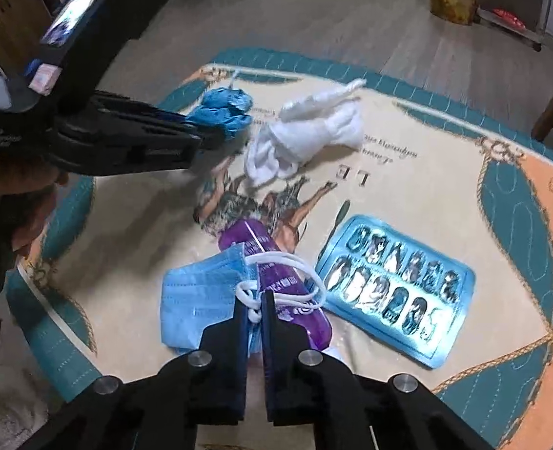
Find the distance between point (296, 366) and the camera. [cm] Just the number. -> 7.6
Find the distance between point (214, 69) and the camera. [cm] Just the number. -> 33.4
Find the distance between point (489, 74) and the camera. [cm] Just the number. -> 64.0
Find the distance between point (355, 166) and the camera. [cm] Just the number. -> 22.6
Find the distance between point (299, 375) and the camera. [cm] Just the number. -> 7.5
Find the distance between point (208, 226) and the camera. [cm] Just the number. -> 21.8
